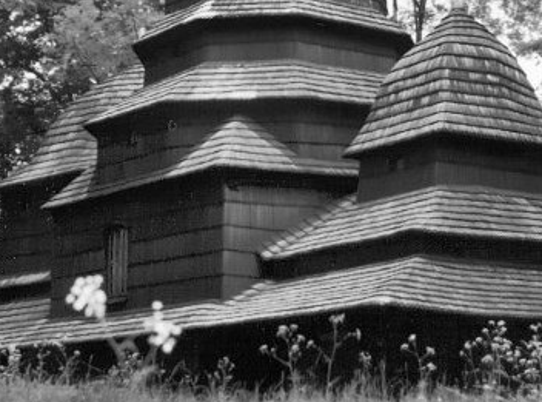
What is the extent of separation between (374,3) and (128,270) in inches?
250

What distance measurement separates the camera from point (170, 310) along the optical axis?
2074cm

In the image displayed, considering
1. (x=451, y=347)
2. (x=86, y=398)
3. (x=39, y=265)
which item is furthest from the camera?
(x=39, y=265)

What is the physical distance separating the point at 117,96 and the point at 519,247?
32.6 ft

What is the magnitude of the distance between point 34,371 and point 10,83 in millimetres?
9292

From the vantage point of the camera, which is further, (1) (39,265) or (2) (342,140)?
(1) (39,265)

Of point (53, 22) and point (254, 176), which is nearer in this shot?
point (254, 176)

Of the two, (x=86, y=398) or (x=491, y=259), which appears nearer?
(x=86, y=398)

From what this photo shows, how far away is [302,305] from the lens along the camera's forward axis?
18.6 m

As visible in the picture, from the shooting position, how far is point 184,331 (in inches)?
795

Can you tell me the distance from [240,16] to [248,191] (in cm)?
331

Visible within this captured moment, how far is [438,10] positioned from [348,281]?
1859 centimetres

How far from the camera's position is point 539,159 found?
2093 centimetres

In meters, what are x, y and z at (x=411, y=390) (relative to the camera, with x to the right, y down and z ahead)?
(1.65, 2.21, 16.89)

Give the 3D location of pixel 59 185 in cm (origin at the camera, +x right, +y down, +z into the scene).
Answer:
(-396, -29, 2697)

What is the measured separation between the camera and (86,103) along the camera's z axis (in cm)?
2758

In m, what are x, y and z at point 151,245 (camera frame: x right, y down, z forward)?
(-1.82, 0.68, 22.03)

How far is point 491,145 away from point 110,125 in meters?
6.48

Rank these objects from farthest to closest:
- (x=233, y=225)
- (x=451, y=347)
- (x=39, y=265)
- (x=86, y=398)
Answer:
1. (x=39, y=265)
2. (x=233, y=225)
3. (x=451, y=347)
4. (x=86, y=398)

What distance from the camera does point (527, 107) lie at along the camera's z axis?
21.1 meters

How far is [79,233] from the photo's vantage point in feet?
78.3

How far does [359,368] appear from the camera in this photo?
1802 cm

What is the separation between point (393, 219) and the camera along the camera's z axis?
64.6ft
